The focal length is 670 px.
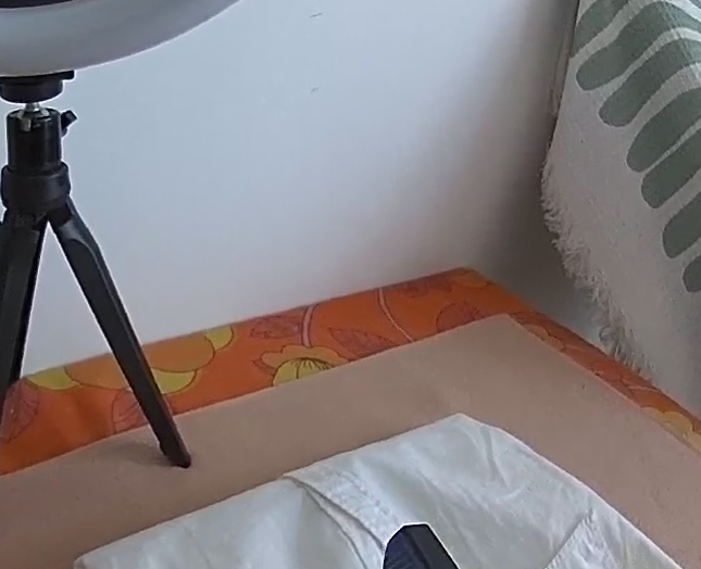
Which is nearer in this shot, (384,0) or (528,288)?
(384,0)

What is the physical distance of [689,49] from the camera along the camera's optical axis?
56.4 cm

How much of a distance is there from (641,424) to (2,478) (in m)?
0.46

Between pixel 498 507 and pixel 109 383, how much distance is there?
0.826 ft

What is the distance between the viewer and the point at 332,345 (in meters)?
0.50

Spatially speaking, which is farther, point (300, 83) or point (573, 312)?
point (573, 312)

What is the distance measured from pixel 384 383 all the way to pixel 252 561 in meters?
0.21

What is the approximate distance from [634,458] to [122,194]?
39.6 cm

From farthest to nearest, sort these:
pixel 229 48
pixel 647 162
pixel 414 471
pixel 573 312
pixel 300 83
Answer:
1. pixel 573 312
2. pixel 647 162
3. pixel 300 83
4. pixel 229 48
5. pixel 414 471

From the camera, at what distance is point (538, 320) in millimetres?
612

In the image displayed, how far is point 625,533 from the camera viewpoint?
1.075 ft

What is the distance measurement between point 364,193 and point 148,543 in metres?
0.34

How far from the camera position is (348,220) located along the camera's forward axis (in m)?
0.54

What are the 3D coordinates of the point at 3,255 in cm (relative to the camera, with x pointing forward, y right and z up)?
(26.0, -14.8, 1.5)

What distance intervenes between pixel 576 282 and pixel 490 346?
0.504ft

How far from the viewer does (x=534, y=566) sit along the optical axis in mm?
297

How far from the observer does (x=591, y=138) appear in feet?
2.00

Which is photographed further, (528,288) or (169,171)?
(528,288)

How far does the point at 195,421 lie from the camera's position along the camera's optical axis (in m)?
0.39

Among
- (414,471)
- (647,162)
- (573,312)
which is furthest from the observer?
(573,312)

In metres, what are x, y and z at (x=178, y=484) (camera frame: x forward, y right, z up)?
(0.339, -0.091, -0.108)

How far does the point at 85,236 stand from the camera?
0.924ft

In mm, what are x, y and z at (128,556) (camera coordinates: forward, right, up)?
(261, -93, -119)
